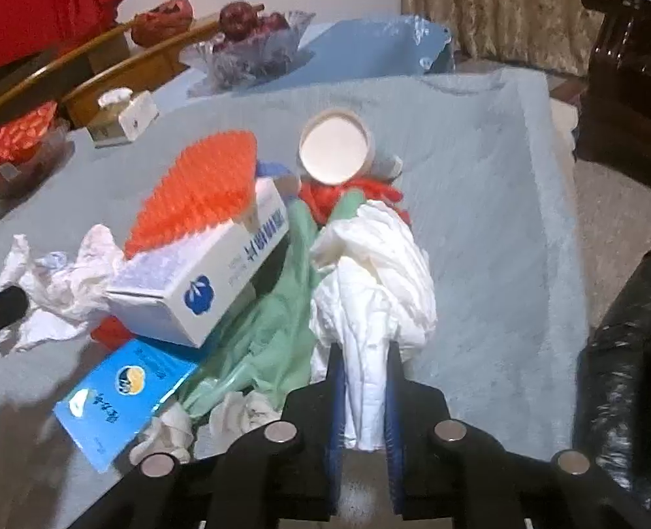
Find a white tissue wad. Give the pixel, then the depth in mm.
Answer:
(376, 289), 126 mm

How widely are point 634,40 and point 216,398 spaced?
1379 mm

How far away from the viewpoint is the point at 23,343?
0.183m

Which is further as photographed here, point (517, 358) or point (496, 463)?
point (517, 358)

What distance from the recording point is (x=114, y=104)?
0.590m

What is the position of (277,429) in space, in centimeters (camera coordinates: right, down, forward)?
(-1.1, 3.5, 7.9)

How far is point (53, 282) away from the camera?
18.1cm

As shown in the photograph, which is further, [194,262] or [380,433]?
[194,262]

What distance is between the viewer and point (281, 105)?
0.480 metres

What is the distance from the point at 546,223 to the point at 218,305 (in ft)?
0.629

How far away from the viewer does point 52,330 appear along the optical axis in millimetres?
182

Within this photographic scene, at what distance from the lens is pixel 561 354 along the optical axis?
6.34 inches

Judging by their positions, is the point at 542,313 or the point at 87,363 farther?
the point at 87,363

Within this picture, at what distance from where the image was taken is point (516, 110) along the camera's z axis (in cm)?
31.4

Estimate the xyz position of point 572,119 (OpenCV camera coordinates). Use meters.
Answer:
(0.293, -0.173, 0.392)

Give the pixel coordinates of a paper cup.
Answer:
(333, 146)

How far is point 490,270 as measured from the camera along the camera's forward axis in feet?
0.741

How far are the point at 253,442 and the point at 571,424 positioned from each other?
0.456 ft

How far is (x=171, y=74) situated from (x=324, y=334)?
4.730 feet
